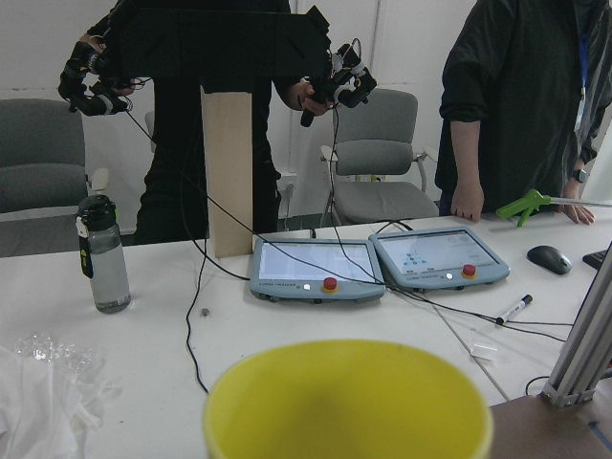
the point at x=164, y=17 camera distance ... 2.7ft.
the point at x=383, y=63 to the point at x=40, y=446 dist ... 7.4ft.
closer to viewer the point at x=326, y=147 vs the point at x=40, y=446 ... The point at x=40, y=446.
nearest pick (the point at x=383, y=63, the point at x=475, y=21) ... The point at x=475, y=21.
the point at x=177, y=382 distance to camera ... 2.5ft.
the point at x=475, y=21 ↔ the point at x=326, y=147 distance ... 3.5ft.
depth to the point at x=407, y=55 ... 7.8ft.
